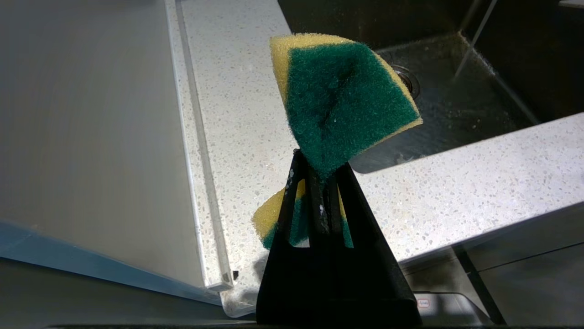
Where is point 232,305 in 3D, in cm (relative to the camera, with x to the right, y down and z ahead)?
(-5.7, 13.0, 27.9)

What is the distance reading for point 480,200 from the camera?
0.316 metres

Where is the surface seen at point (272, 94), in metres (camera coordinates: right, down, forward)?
(-0.028, -0.102, 0.407)

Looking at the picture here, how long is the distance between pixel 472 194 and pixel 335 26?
449mm

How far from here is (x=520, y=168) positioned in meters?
0.331

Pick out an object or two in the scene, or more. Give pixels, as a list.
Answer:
- green-and-yellow sponge (342, 95)

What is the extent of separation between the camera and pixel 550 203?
31.2 cm

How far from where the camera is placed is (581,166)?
329mm

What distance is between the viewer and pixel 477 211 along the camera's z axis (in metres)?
0.311

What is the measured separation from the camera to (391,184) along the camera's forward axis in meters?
0.329

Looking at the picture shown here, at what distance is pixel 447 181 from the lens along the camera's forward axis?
0.327m

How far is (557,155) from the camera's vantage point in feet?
1.102
